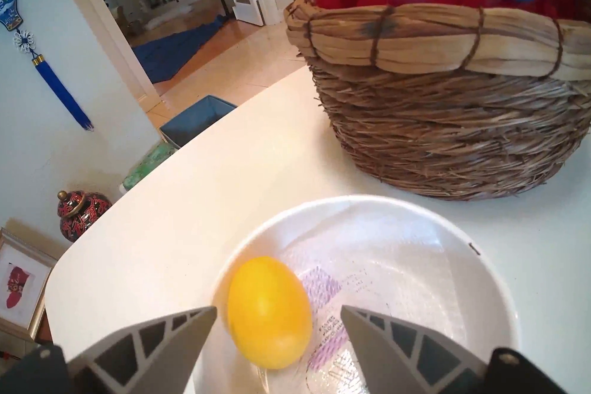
Q: Test: the yellow egg width greater than 2.1 cm?
A: yes
Q: Distance between the yellow egg seen at (268, 313) and the white bowl seen at (489, 294) please
No need to be exact.
A: 10 cm
Q: i need the depth for the white bowl
No need to be exact.
A: 12 cm
